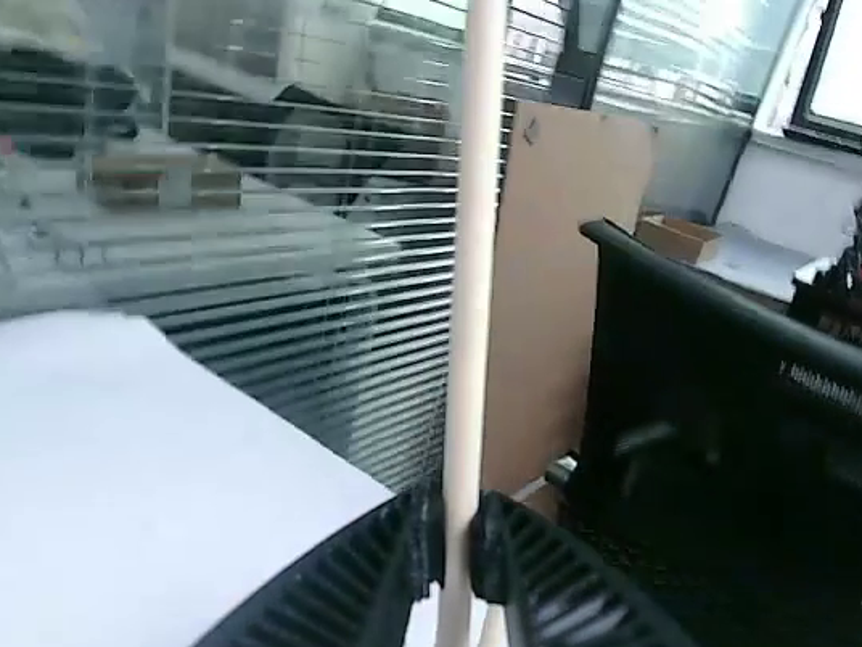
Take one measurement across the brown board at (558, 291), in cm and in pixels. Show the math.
Physical span ≈ 65.8 cm
Edges: (528, 482), (588, 112)
Apparent span = √((588 - 528)² + (482 - 112)²) = 375 px
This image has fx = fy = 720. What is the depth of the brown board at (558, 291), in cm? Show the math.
Depth = focal length · physical span / apparent span = 720 · 65.8 / 375 = 126.3 cm
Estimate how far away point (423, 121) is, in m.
1.024
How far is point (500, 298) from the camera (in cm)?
115.8
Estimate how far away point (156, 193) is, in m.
0.753
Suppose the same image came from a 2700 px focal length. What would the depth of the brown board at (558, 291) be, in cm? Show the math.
Depth = focal length · physical span / apparent span = 2700 · 65.8 / 375 = 473.8 cm
